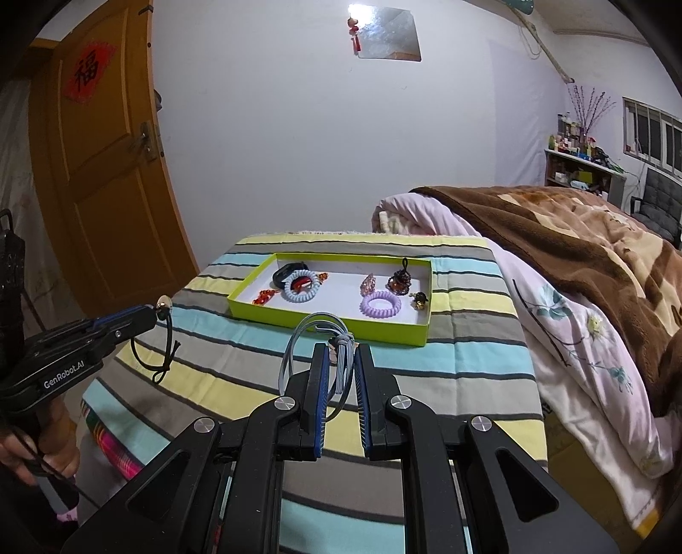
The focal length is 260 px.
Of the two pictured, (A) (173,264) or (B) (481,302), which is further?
(A) (173,264)

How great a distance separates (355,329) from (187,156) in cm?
136.6

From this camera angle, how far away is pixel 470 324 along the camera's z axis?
0.968ft

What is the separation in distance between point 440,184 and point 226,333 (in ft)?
5.173

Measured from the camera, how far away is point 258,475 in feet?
0.151

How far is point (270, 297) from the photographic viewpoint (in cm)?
39.8

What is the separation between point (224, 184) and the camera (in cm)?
123.5

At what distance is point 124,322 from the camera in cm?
14.0

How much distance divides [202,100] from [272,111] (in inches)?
15.42

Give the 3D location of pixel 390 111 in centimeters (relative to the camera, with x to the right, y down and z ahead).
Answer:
(28.3, -96.6, 119.8)

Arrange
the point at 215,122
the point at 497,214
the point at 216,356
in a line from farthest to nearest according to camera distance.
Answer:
the point at 215,122 → the point at 497,214 → the point at 216,356

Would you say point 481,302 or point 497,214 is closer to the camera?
point 481,302

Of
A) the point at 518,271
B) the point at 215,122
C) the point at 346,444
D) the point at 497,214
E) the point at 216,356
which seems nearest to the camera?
the point at 346,444

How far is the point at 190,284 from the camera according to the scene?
0.472m

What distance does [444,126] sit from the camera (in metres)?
1.294

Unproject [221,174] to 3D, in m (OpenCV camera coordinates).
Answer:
(-0.625, -0.593, 1.202)

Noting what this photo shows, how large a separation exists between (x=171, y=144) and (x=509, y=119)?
2202 millimetres

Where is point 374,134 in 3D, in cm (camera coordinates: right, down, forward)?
(19.7, -83.0, 126.0)

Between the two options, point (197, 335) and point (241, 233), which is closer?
point (197, 335)

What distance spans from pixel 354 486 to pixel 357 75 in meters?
1.560

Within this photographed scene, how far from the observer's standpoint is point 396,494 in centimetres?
15.4

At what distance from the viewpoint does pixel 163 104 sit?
898 millimetres

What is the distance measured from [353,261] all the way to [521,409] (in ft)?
1.069
